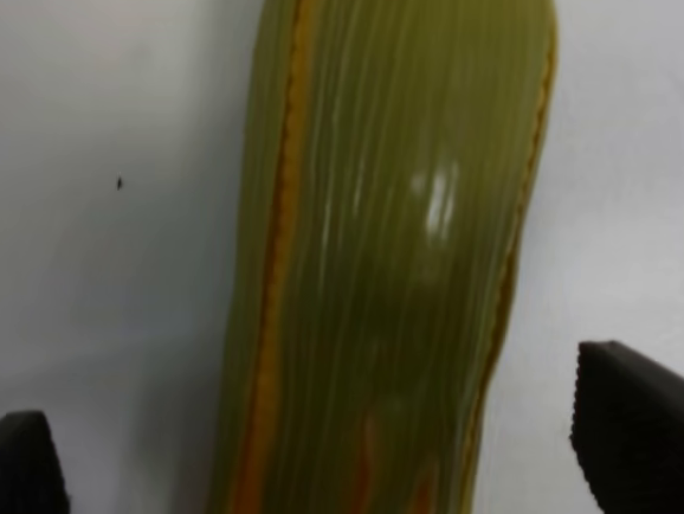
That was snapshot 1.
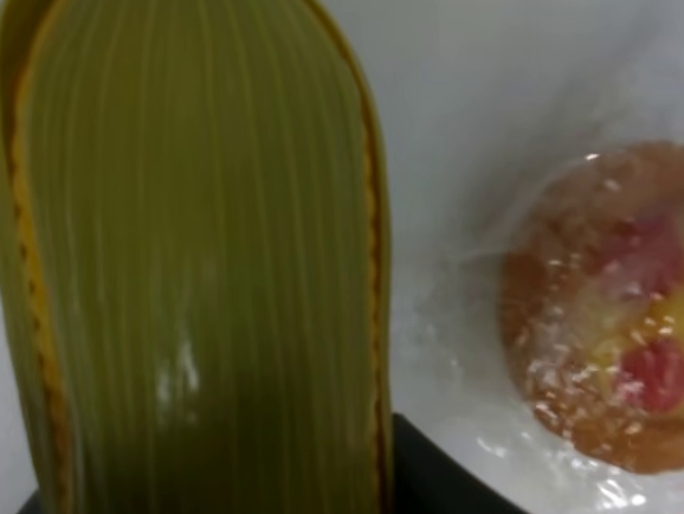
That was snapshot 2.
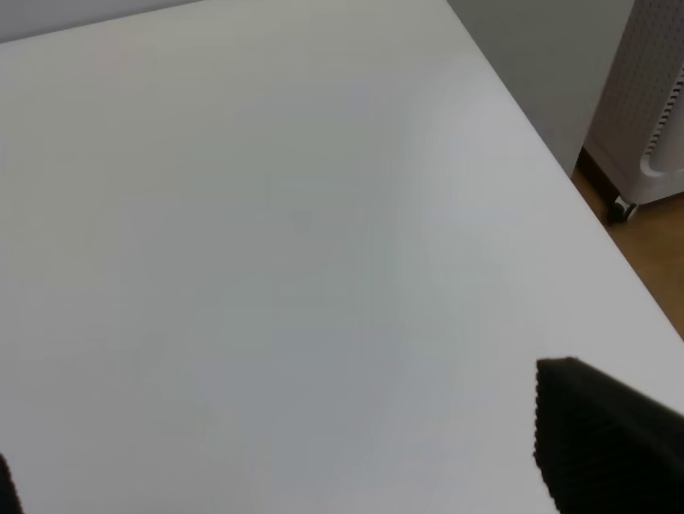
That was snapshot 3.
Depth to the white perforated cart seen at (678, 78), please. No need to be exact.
102 centimetres
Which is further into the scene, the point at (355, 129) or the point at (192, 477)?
The point at (355, 129)
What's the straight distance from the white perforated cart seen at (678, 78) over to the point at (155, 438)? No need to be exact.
95 centimetres
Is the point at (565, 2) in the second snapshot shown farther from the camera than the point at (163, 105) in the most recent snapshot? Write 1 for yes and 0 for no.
0
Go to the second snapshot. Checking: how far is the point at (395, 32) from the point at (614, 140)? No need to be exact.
6 centimetres
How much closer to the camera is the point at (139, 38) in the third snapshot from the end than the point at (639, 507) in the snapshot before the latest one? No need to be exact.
4 centimetres
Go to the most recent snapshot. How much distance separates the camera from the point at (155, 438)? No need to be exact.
33 centimetres
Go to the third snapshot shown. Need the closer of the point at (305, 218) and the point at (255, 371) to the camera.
The point at (255, 371)
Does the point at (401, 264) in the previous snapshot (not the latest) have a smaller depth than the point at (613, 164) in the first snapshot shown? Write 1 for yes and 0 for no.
0
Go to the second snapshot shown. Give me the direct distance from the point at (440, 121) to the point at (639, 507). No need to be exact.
11 centimetres
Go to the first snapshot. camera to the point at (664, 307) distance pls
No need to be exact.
15 centimetres
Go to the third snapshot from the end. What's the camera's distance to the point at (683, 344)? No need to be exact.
15 centimetres
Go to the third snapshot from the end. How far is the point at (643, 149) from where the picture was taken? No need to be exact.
15 centimetres
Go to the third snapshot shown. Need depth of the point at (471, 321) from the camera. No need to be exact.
36 centimetres
